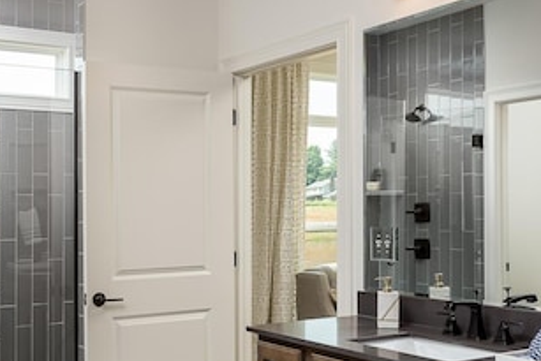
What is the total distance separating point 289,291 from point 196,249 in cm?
161

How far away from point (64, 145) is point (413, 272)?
1955 mm

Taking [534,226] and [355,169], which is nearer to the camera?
[534,226]

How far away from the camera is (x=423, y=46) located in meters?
2.98

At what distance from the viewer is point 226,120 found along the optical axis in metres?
4.04

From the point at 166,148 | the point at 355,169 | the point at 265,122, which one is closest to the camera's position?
the point at 355,169

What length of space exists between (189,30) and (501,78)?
1.87 meters

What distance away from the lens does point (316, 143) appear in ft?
19.0

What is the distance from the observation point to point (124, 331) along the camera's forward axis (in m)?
3.66

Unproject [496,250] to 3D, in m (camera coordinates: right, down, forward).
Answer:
(0.78, 0.25, 2.69)

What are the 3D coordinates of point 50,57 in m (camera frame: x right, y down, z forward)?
(-1.40, -0.79, 4.60)

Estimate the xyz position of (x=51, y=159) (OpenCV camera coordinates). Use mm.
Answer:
(-1167, -115, 3829)

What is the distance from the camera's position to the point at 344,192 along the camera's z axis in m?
3.28

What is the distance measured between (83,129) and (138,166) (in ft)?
1.10

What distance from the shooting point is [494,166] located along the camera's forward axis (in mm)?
2720

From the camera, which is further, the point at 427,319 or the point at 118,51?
the point at 118,51

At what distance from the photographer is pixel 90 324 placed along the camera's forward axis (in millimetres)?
3569

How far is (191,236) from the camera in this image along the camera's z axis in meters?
3.89

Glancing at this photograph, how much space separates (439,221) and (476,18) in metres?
0.75

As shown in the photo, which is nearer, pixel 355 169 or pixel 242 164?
pixel 355 169

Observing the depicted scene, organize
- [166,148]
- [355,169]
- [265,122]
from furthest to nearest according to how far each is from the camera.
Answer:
[265,122], [166,148], [355,169]

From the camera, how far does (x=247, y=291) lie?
4.09 m

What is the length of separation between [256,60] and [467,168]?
1.43 m
